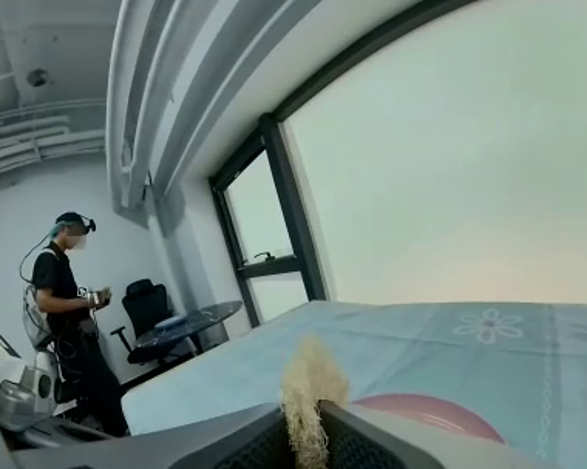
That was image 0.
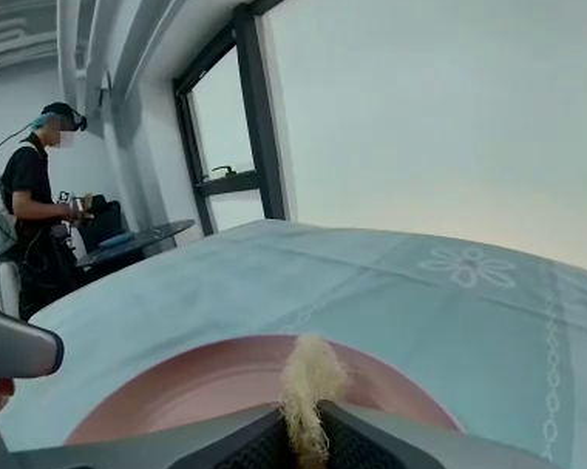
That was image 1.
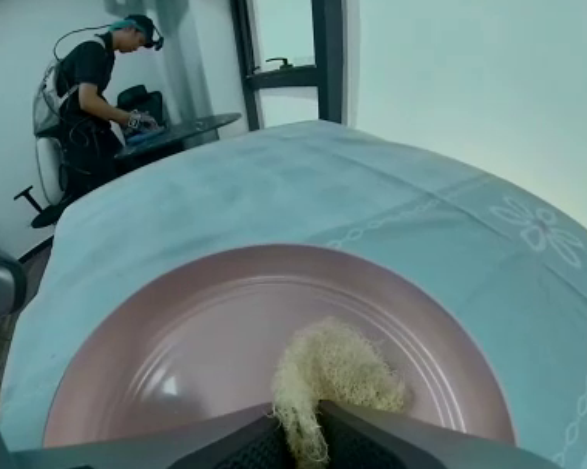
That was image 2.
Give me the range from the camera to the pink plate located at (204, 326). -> about 0.16 m
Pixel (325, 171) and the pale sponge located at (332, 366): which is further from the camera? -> pixel (325, 171)
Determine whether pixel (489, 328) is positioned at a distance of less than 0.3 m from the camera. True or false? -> true
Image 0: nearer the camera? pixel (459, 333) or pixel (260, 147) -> pixel (459, 333)
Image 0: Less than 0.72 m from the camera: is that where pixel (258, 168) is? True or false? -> false
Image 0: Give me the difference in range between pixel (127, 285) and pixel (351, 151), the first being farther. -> about 1.20 m
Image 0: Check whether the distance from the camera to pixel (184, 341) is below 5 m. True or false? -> true
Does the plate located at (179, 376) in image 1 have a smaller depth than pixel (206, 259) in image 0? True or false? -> true
